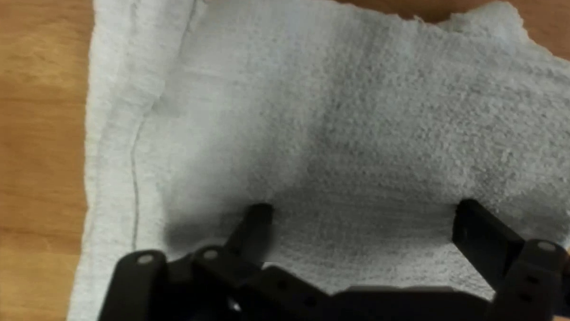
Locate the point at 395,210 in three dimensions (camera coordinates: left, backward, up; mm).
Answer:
(-46, -143, -21)

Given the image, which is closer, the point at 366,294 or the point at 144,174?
the point at 366,294

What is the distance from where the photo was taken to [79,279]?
164 mm

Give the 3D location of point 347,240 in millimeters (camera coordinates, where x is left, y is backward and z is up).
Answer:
(-27, -148, -34)

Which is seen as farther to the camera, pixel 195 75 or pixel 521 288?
pixel 195 75

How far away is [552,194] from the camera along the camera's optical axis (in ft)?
0.453

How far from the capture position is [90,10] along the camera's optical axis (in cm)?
12.8

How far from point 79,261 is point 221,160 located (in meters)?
0.088

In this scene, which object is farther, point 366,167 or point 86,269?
point 86,269

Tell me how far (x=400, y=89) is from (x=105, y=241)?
0.138m

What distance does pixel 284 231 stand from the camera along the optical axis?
14.8 cm

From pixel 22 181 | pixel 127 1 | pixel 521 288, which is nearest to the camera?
pixel 521 288

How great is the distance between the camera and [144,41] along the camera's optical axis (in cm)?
12.8

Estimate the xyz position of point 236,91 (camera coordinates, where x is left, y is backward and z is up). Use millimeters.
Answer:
(18, -128, 25)

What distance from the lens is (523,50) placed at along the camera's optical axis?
0.127 metres

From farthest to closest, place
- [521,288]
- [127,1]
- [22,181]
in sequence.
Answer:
[22,181]
[127,1]
[521,288]

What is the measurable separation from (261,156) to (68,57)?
8.1cm

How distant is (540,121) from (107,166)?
0.559ft

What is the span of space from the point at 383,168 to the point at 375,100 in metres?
0.027

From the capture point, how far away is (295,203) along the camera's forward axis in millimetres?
144

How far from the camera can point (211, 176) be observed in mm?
139

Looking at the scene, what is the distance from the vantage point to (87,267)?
0.160 m

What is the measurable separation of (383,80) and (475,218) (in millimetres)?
67
